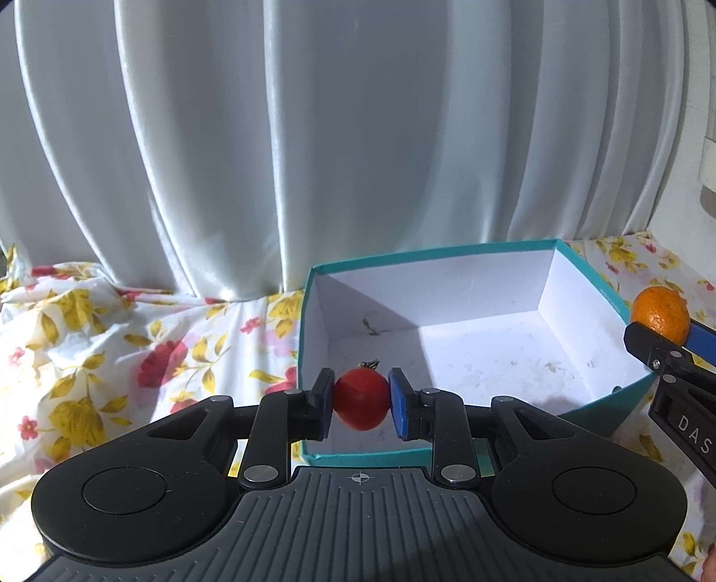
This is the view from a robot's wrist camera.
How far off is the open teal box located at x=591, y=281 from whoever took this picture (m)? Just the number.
0.29
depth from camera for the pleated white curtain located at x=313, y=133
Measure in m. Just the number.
0.34
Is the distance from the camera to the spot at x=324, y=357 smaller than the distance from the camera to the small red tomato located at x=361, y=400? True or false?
false
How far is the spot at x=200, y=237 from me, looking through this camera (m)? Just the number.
0.39
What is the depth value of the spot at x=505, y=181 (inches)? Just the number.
17
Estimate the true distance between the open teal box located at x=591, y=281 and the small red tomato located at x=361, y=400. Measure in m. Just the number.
0.29
